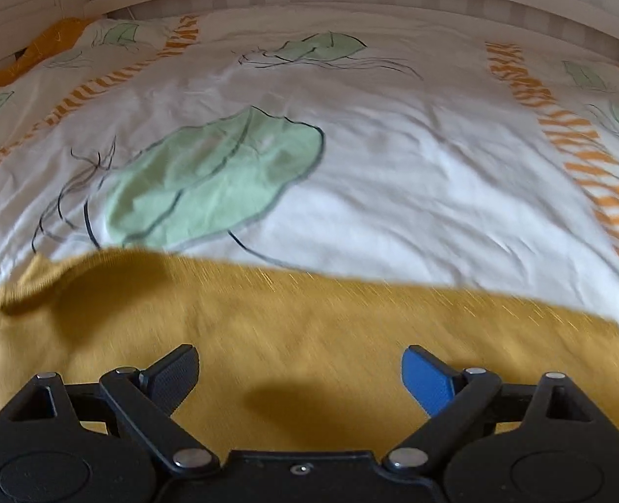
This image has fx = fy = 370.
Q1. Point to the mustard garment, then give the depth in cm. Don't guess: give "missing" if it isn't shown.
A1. [323, 331], 17.9 centimeters

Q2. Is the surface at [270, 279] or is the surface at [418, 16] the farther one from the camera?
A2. the surface at [418, 16]

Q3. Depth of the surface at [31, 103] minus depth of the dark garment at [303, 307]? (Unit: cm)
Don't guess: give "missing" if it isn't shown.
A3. missing

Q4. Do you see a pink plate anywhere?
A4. Nope.

